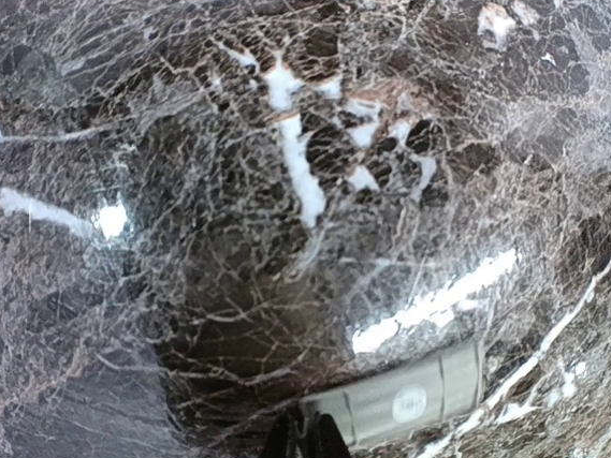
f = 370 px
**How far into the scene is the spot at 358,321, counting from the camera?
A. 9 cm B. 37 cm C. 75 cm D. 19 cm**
A.

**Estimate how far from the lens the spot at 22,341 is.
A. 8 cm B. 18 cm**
A.

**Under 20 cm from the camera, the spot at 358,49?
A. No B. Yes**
B.

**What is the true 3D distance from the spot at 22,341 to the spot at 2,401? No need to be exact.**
3 cm

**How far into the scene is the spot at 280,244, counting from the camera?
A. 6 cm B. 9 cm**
B.

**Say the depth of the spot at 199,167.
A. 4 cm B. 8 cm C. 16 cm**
B.

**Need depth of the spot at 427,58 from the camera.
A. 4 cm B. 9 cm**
B.

